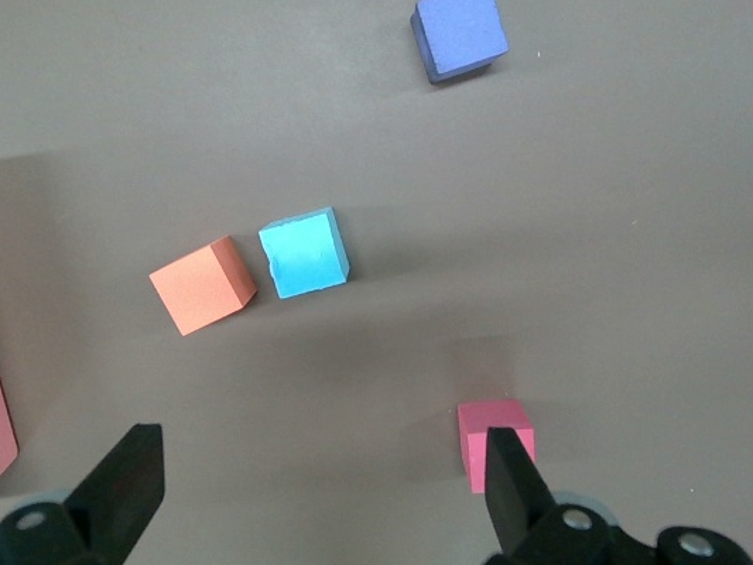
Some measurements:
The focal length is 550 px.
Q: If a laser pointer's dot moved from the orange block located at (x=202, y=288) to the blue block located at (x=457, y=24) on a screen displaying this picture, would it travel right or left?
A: right
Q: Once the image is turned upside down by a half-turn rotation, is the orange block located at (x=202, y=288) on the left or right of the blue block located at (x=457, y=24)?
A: right
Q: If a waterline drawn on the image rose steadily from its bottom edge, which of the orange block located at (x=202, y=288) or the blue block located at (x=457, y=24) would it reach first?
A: the orange block
